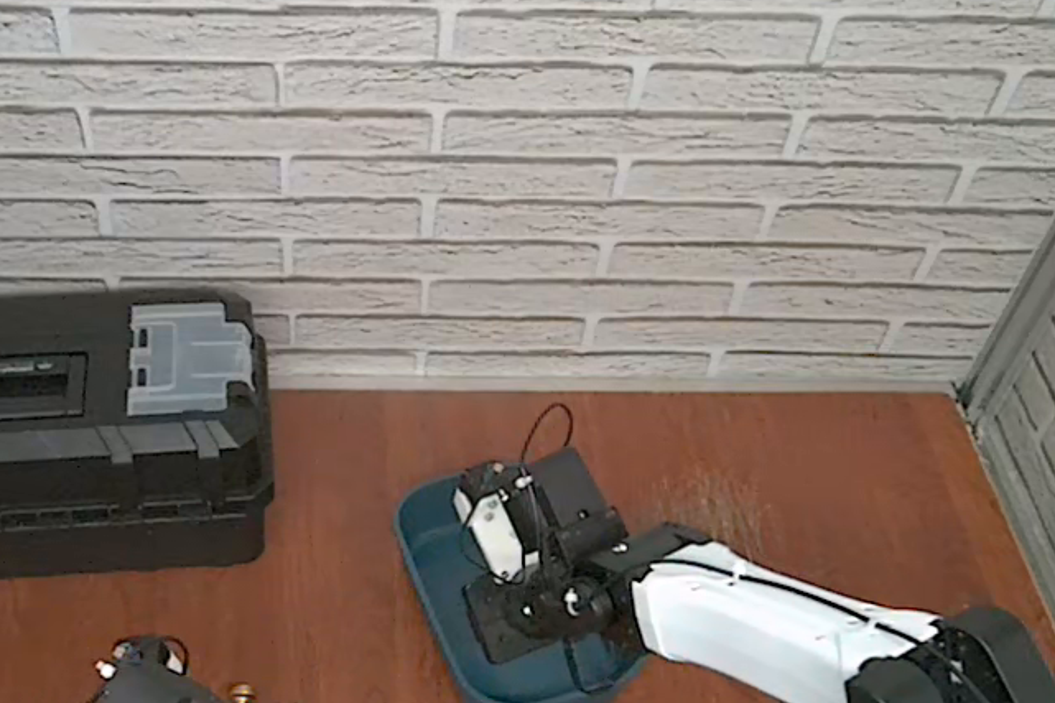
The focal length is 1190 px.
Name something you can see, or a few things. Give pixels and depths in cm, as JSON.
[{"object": "black toolbox grey latches", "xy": [68, 428], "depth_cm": 95.5}]
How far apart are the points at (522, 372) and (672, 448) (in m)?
0.18
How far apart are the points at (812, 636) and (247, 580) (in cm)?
57.4
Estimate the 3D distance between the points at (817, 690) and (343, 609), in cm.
52.8
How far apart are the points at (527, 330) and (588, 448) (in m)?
0.14
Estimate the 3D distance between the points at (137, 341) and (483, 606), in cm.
37.3
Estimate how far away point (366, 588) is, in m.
1.08
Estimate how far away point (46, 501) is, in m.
0.98
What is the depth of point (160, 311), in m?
1.04
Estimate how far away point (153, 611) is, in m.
1.06
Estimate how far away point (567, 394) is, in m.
1.24
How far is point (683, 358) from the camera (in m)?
1.25
